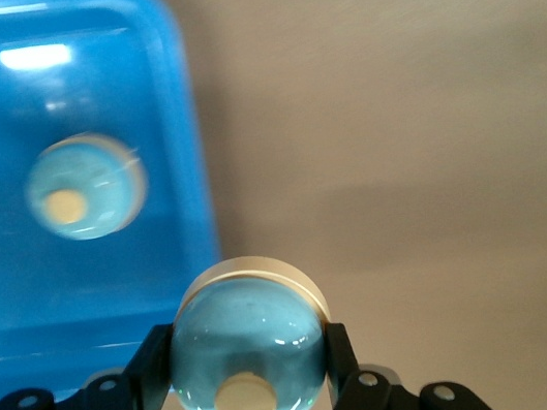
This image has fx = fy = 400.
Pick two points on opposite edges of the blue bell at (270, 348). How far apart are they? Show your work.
True size: about 5.4 cm
Opposite edges: (171, 343), (325, 351)
Size in pixels = sqrt((325 - 171)^2 + (351 - 343)^2) = 154 px
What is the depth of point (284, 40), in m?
0.234
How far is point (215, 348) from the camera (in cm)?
12.8
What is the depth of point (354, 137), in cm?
25.5
